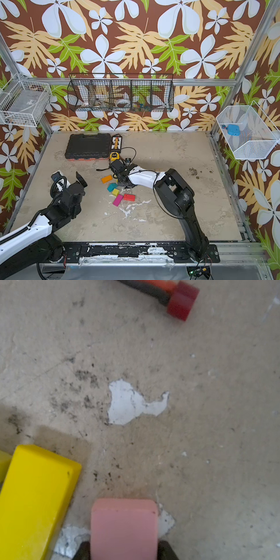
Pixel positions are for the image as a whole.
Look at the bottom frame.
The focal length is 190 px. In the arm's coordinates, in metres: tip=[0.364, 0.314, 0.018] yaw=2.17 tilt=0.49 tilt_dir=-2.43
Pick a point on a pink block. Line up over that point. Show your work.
Pink block: at (123, 558)
Going straight down, the gripper lands at: (121, 553)
Error right in the picture ≈ 0.001 m
Error up in the picture ≈ 0.004 m
Picture right, in the arm's axes = (cos(yaw), sin(yaw)) = (cos(2.17), sin(2.17)) = (-0.564, 0.826)
Picture up, in the arm's axes = (-sin(yaw), cos(yaw)) = (-0.826, -0.564)
Move = error right × picture right + error up × picture up = 0.001 × (-0.564, 0.826) + 0.004 × (-0.826, -0.564) = (-0.004, -0.001) m
New position = tip + move = (0.364, 0.314) + (-0.004, -0.001) = (0.360, 0.313) m
Distance to move = √((-0.004)² + (-0.001)²) = 0.004 m
Lined up to begin with (within 0.02 m)? 0.004 < 0.02, so yes
